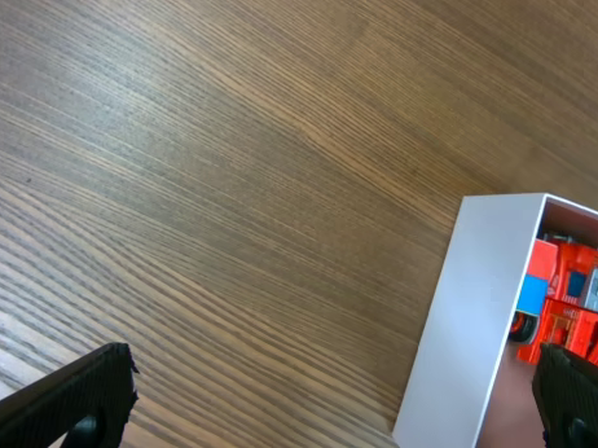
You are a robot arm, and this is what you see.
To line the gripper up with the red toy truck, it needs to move 0.165 metres to the right.
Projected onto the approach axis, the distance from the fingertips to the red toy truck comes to 0.161 metres.
